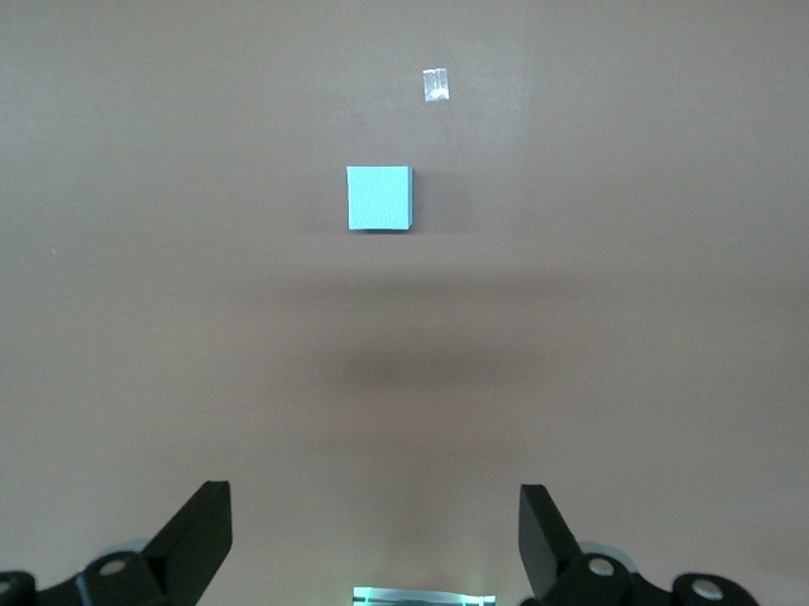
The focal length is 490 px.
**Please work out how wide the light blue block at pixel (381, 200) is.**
2.4 inches

